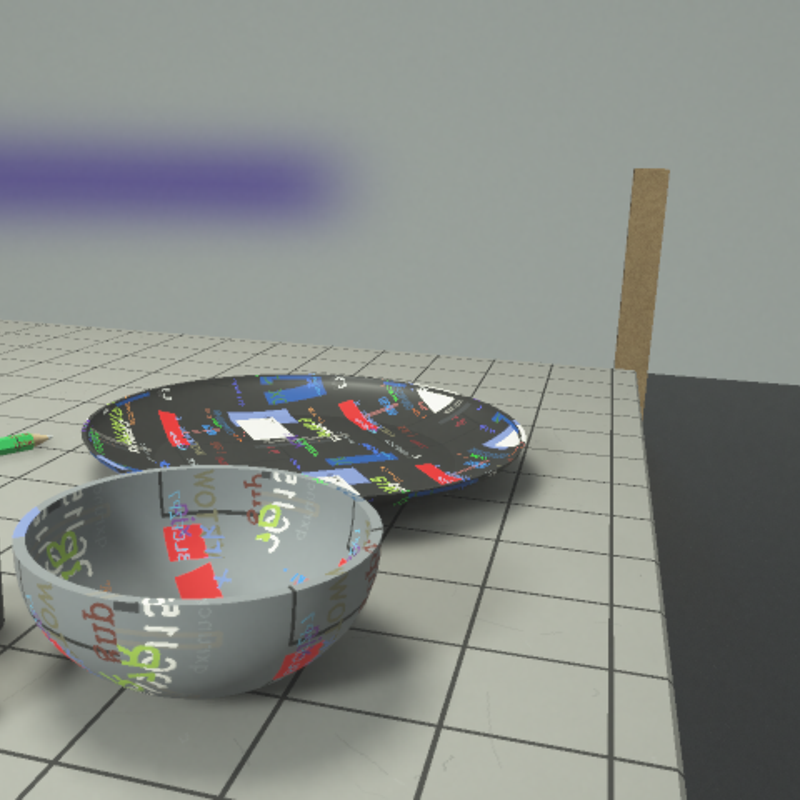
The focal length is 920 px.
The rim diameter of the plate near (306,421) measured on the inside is 24cm.
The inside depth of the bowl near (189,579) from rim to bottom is 5cm.
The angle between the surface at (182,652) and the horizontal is 75°.
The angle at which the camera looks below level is 14°.
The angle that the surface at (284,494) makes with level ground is 84°.
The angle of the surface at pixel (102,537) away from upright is 22°.
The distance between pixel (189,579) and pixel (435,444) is 23cm.
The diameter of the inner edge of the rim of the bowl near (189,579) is 11cm.
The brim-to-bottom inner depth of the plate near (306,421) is 2cm.
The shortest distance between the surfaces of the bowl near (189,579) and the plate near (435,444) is 4cm.
